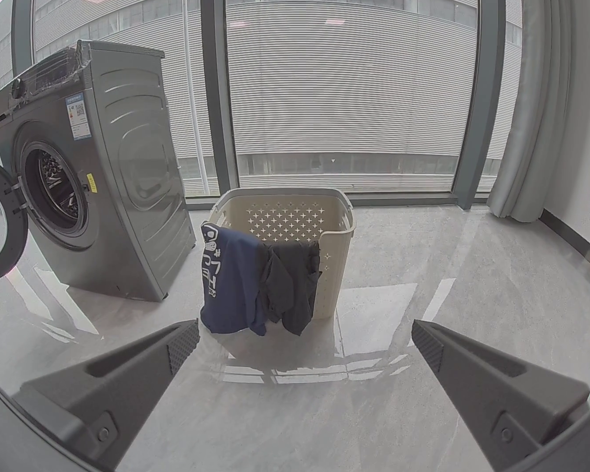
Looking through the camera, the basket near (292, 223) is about 782 mm away.
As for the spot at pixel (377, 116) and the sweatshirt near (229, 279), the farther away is the spot at pixel (377, 116).
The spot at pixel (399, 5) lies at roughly 742 mm from the camera.
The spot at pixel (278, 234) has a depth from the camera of 810 mm.
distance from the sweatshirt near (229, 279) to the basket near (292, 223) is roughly 317 mm
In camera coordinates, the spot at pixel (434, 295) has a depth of 770 mm.
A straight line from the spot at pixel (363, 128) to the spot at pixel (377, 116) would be 108 mm long.
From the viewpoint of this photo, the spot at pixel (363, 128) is 1153 mm away.
